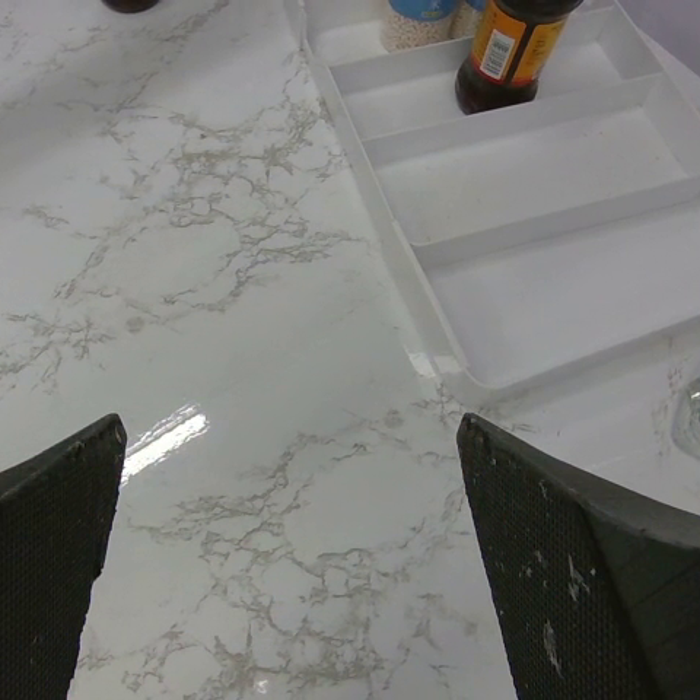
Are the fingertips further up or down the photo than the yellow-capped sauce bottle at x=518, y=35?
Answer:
In the photo, the fingertips appear further down.
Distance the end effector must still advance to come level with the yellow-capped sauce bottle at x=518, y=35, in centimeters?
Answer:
Around 34.5 centimeters to go.
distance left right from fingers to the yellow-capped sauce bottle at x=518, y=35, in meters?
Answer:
From here, 0.161 meters right.
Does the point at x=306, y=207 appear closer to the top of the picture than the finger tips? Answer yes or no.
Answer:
Yes.
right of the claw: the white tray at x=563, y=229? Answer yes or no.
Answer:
yes
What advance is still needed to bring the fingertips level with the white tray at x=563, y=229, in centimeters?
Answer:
Around 26.6 centimeters to go.
